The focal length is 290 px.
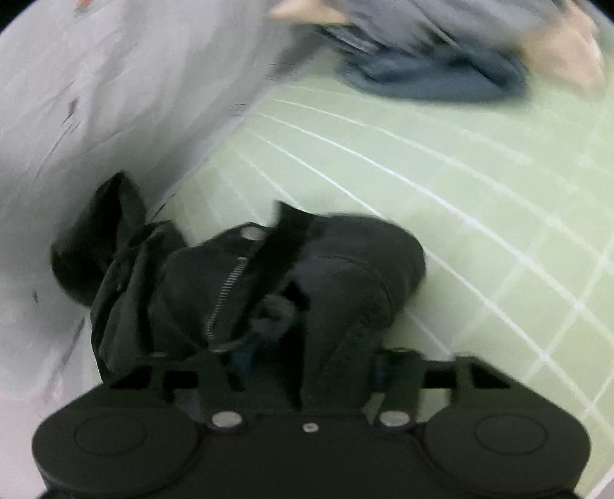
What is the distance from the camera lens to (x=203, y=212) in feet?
1.203

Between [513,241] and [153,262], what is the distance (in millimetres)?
291

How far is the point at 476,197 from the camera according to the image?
0.568 ft

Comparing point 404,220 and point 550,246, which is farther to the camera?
point 404,220

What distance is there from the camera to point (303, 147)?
308 millimetres

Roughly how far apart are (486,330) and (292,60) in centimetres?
51.8

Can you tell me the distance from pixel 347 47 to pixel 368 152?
156mm

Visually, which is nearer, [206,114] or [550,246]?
[550,246]

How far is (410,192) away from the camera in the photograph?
0.675 feet

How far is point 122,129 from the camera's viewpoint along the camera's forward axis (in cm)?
35.0

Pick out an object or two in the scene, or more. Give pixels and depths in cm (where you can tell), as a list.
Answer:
- pale grey sheet (96, 96): 28.9 cm
- green checked mat (480, 192): 17.3 cm
- trousers (353, 269)

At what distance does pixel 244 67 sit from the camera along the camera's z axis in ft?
1.273

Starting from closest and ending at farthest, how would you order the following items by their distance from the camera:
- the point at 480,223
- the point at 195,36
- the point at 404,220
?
the point at 480,223, the point at 404,220, the point at 195,36

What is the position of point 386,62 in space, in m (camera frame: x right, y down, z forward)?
(0.086, -0.223, 0.239)

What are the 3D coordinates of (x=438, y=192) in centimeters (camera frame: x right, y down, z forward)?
(9.8, -5.9, 19.3)

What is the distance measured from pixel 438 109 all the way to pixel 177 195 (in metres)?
0.424

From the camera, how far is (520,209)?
0.151 m

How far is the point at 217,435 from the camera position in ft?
0.165
